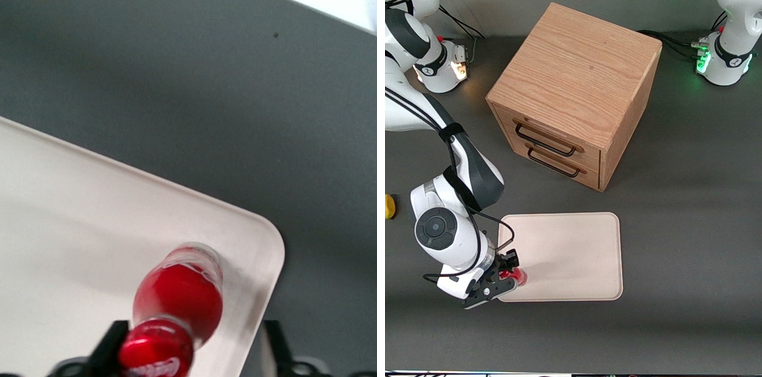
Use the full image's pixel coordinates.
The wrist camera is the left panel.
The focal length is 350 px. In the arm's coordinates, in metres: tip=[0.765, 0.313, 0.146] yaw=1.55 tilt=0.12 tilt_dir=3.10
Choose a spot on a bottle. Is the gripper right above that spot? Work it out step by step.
Bottle: at (179, 300)
Going straight down, the gripper lands at: (191, 336)
Error right in the image ≈ -0.007 m
Error up in the image ≈ 0.013 m
Image right, in the arm's axes = (cos(yaw), sin(yaw)) = (cos(1.55), sin(1.55)) = (0.021, 1.000)
Image up, in the arm's axes = (-sin(yaw), cos(yaw)) = (-1.000, 0.021)
Move = error right * image right + error up * image up = -0.007 * (0.021, 1.000) + 0.013 * (-1.000, 0.021) = (-0.013, -0.007) m
New position = tip + move = (0.765, 0.313) + (-0.013, -0.007) = (0.752, 0.306) m
Distance to move = sqrt((-0.013)^2 + (-0.007)^2) = 0.015 m
Lined up (within 0.02 m)? 0.015 < 0.02, so yes
